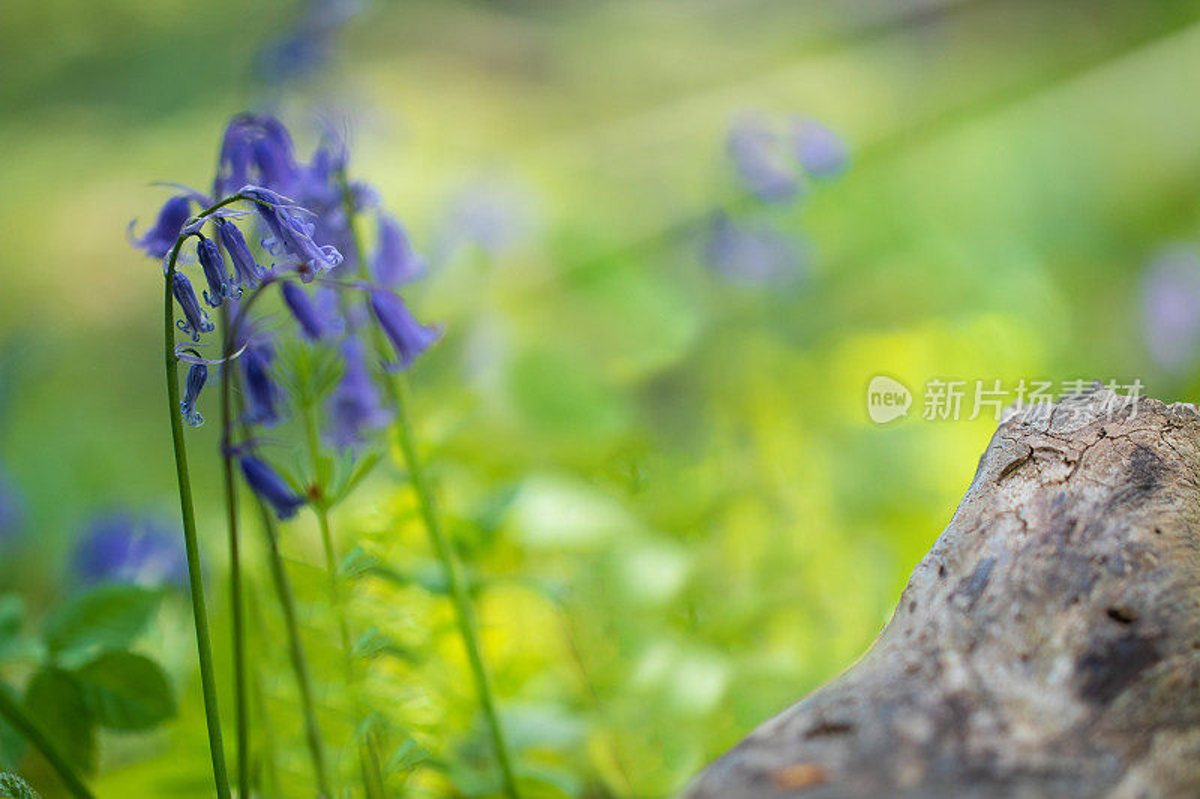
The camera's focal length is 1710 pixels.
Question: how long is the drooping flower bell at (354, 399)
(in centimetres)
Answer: 2.1

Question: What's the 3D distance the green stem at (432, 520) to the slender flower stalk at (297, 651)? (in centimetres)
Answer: 3.8

